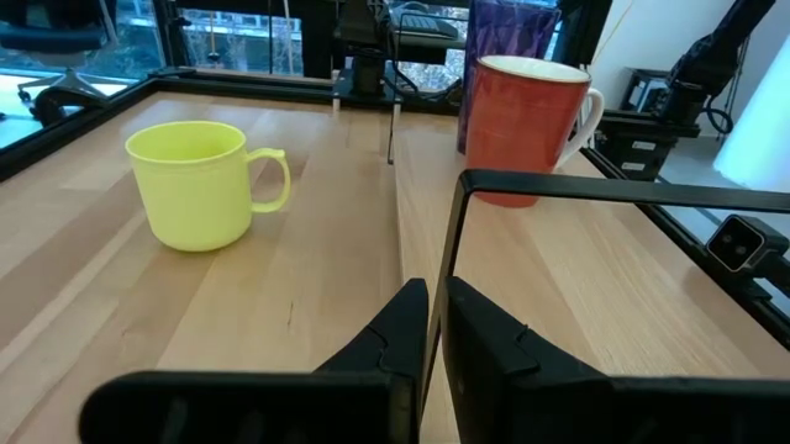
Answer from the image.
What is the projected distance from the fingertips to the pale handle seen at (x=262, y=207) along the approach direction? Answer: 28.3 cm.
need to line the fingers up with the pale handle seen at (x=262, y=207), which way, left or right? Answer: Left.
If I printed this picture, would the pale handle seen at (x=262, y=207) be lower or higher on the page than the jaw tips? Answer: Higher.
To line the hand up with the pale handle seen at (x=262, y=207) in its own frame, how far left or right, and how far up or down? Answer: 14.7 cm to the left; 6.4 cm down.
